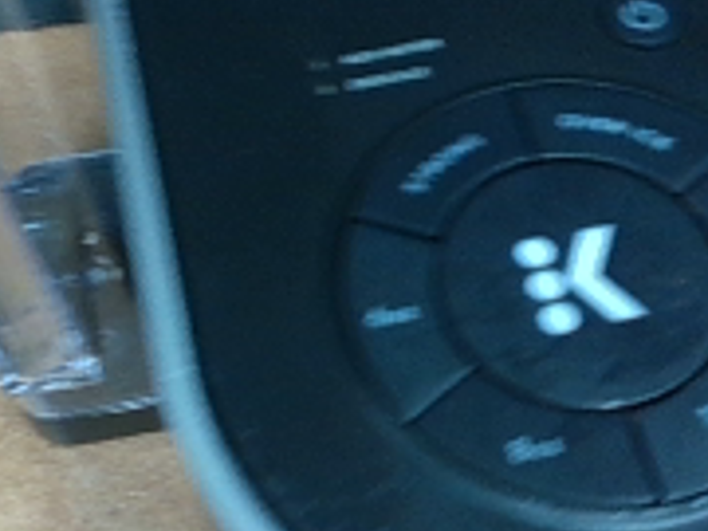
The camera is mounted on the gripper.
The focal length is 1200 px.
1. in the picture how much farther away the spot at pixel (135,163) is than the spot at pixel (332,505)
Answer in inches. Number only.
1
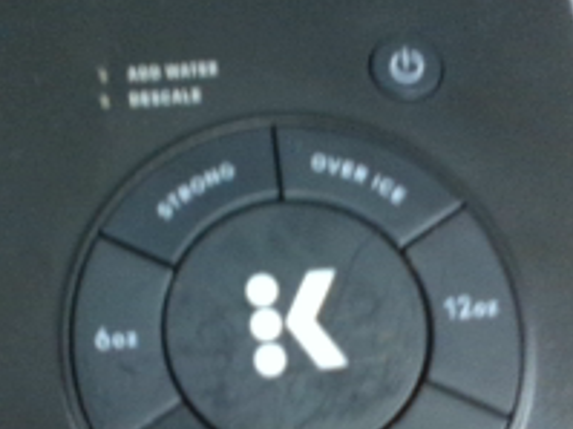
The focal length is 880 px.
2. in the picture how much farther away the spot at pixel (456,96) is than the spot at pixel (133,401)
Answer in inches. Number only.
1
